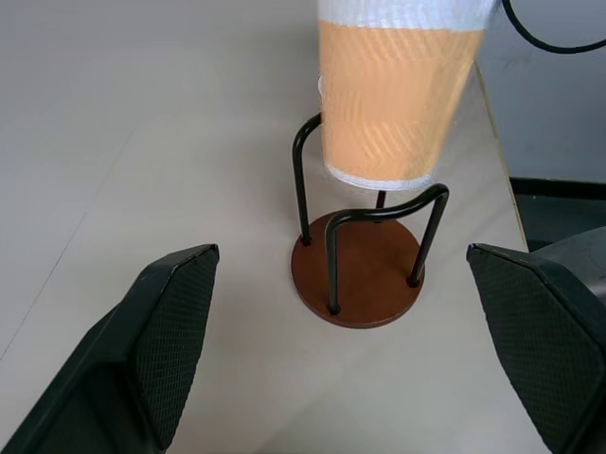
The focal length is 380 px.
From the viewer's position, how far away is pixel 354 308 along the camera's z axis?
26.6 centimetres

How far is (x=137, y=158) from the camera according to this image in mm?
386

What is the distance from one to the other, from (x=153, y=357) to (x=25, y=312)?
1.003 feet

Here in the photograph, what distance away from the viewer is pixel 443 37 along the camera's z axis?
0.137 metres

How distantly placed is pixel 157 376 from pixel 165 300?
0.044ft

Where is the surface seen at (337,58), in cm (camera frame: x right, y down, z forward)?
(1.4, -7.2, 15.6)

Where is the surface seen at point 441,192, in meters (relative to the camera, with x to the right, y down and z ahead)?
(0.069, -0.018, 0.186)

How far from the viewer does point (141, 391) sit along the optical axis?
0.201ft

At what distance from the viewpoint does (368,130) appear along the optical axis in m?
0.172

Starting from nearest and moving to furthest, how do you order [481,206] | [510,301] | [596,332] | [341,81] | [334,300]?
[596,332]
[510,301]
[341,81]
[334,300]
[481,206]

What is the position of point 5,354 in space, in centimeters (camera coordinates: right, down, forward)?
(-22.4, 9.4, 27.6)

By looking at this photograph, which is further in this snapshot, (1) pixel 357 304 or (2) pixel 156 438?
(1) pixel 357 304

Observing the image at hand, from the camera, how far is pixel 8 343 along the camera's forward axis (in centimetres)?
28.1

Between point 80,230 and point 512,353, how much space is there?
1.179 ft

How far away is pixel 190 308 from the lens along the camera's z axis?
0.267 feet

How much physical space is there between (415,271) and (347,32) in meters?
0.164

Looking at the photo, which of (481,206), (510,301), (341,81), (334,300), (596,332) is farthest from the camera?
(481,206)

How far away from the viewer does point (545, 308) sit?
0.071 meters

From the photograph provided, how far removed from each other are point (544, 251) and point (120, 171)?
0.484 meters

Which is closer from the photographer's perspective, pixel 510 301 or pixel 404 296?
pixel 510 301

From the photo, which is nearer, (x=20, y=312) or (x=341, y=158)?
(x=341, y=158)

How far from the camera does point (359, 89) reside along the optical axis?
159 mm
